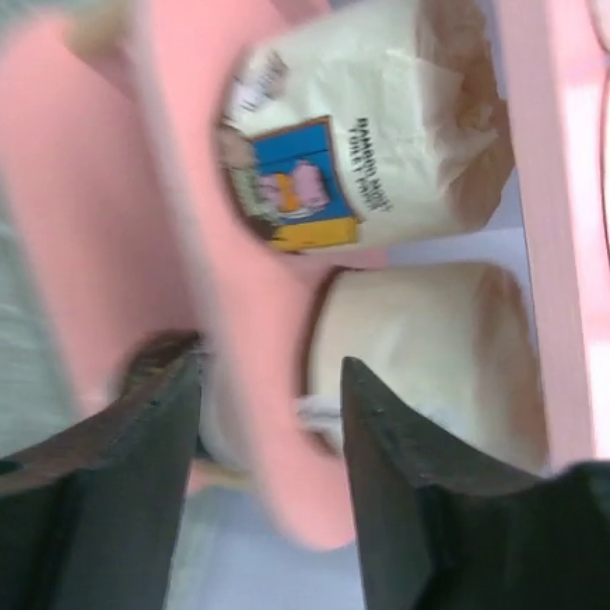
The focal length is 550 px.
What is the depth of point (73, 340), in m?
0.397
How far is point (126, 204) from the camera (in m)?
0.433
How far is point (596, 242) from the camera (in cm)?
19.7
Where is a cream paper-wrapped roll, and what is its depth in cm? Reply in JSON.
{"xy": [365, 129], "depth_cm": 22.8}
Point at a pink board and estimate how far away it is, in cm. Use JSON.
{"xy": [200, 17], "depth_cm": 27.8}
